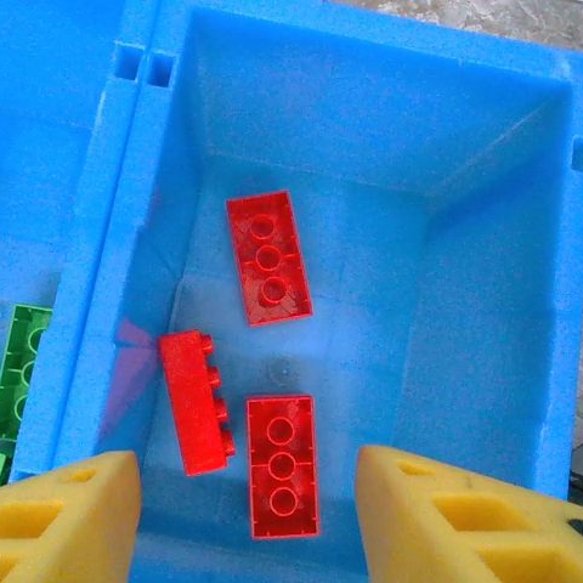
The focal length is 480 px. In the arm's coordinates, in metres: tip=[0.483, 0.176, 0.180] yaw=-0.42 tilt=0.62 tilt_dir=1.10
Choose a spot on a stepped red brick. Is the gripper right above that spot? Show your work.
Stepped red brick: pixel (199, 412)
Going straight down, the gripper lands at: (237, 414)
Gap right in the image ≈ -0.017 m
Gap up in the image ≈ 0.003 m
Image right, in the arm's axes = (cos(yaw), sin(yaw)) = (cos(-0.42), sin(-0.42)) = (0.913, -0.408)
Image up, in the arm's axes = (-sin(yaw), cos(yaw)) = (0.408, 0.913)
Move = gap right · image right + gap up · image up = -0.017 · (0.913, -0.408) + 0.003 · (0.408, 0.913) = (-0.014, 0.010) m
Goal = tip + move = (0.483, 0.176) + (-0.014, 0.010) = (0.469, 0.186) m
Distance to move = √((-0.014)² + 0.010²) = 0.017 m
Lined up (within 0.02 m)? 0.017 < 0.02, so yes
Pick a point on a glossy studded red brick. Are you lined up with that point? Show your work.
Glossy studded red brick: pixel (272, 276)
Going straight down, the gripper lands at: (237, 414)
Gap right in the image ≈ 0.018 m
Gap up in the image ≈ 0.067 m
Image right, in the arm's axes = (cos(yaw), sin(yaw)) = (cos(-0.42), sin(-0.42)) = (0.913, -0.408)
Image up, in the arm's axes = (-sin(yaw), cos(yaw)) = (0.408, 0.913)
Move = gap right · image right + gap up · image up = 0.018 · (0.913, -0.408) + 0.067 · (0.408, 0.913) = (0.044, 0.054) m
Goal = tip + move = (0.483, 0.176) + (0.044, 0.054) = (0.527, 0.230) m
Distance to move = √(0.044² + 0.054²) = 0.070 m
Lined up (within 0.02 m)? 0.070 ≥ 0.02, so no
